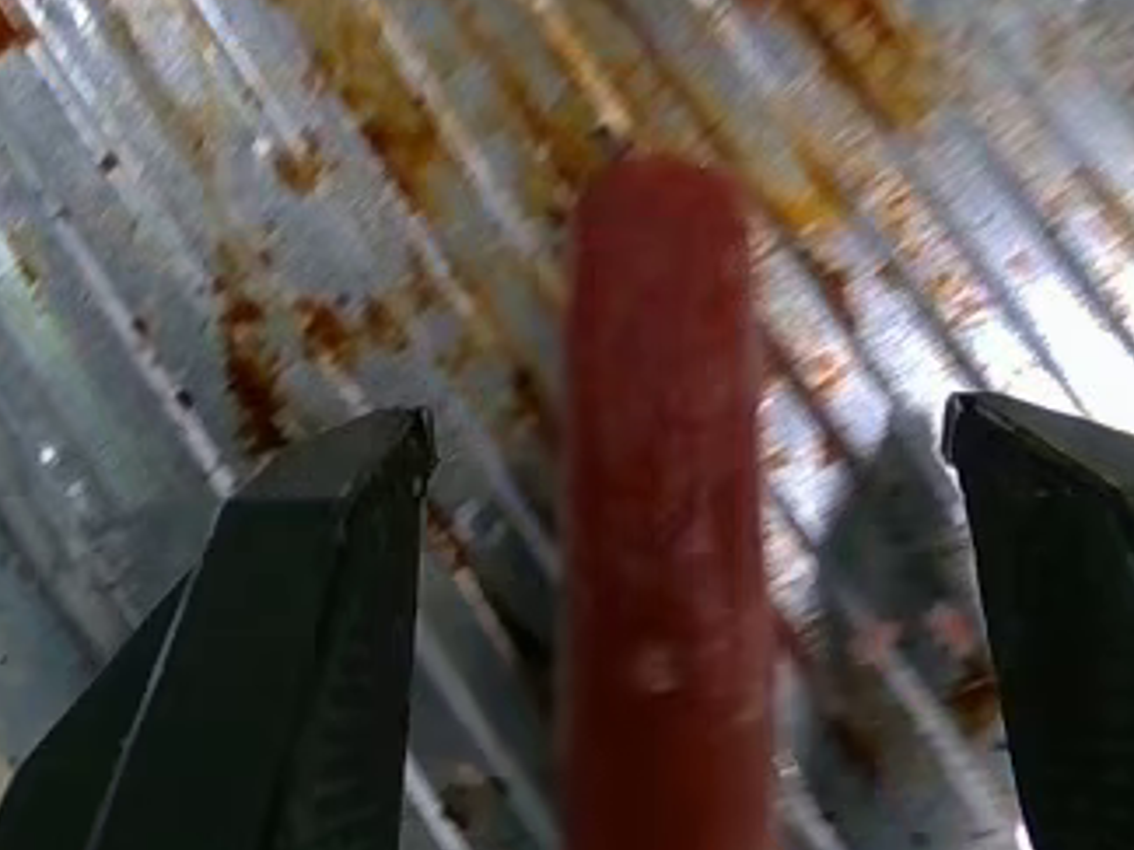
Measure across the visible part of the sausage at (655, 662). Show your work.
Physical size ≈ 1.6 cm
Endpoints: (561, 666), (774, 658)
Size in the image = √((774 - 561)² + (666 - 658)²) = 213 px
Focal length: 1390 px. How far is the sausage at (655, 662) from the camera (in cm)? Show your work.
Depth = focal length · physical size / size in the image = 1390 · 1.6 / 213 = 10.4 cm
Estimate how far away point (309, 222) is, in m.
0.116
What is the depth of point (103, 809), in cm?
6.2
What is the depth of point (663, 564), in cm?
10.4
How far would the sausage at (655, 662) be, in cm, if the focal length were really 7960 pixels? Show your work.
Depth = focal length · physical size / size in the image = 7960 · 1.6 / 213 = 59.8 cm
